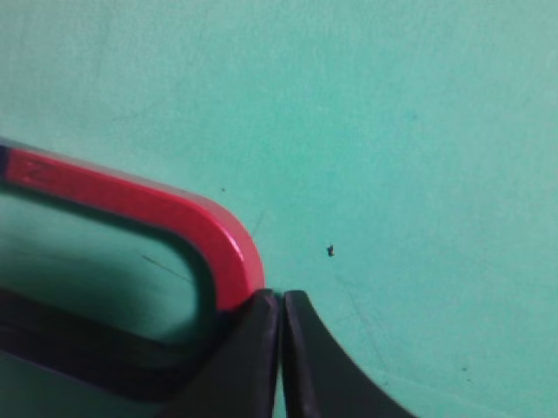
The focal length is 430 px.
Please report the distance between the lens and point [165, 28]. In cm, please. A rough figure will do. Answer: 12
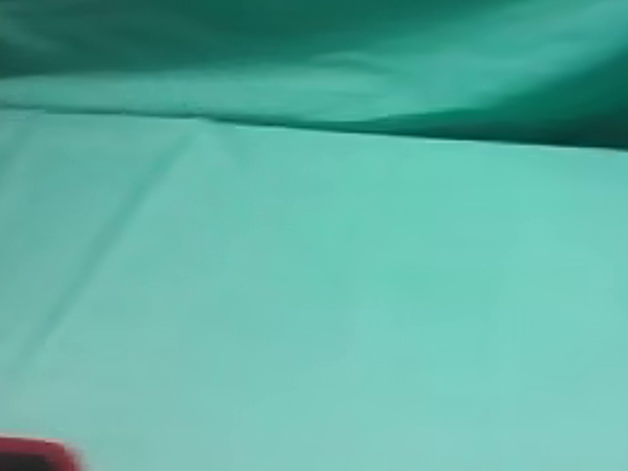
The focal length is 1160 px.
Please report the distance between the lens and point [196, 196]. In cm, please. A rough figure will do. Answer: 66
